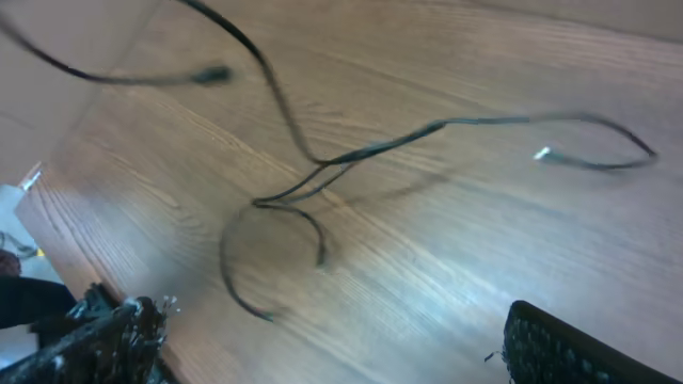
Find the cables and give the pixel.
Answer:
(368, 149)

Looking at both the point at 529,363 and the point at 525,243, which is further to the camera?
the point at 525,243

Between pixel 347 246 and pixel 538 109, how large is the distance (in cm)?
31.9

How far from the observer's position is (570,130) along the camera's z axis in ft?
1.43

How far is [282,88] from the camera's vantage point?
0.64 m

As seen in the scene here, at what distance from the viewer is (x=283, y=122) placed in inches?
24.05

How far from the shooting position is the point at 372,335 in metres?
0.45

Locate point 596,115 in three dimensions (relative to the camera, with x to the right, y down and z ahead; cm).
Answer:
(32.4, -9.3, 43.0)

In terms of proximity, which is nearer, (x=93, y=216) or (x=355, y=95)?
(x=355, y=95)

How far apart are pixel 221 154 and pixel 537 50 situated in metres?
0.54

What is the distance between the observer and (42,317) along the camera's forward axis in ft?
3.48

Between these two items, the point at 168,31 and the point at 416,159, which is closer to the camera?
the point at 416,159

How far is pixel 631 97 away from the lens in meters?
0.42

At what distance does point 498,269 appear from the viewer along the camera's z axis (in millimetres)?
416

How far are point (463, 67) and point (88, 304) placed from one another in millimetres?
752

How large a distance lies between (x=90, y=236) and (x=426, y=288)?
2.223 ft

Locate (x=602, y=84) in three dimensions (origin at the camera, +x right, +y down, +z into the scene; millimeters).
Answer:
(339, -135, 439)

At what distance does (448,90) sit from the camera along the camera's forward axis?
0.52m
